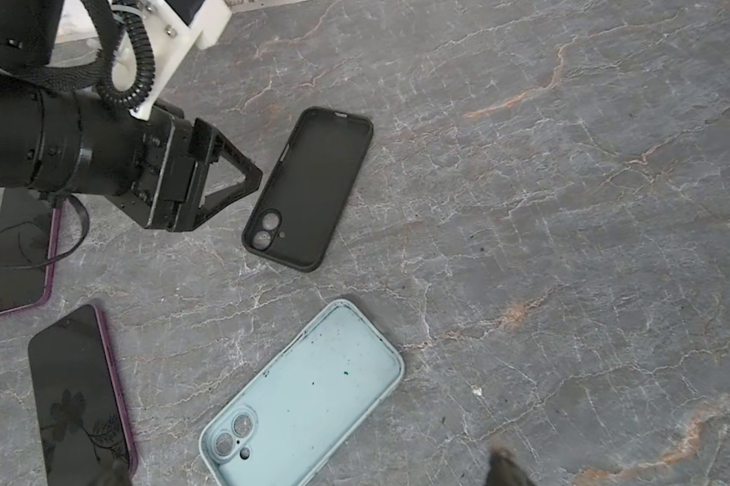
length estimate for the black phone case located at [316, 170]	150mm
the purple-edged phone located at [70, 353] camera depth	401mm
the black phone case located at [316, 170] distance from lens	424mm
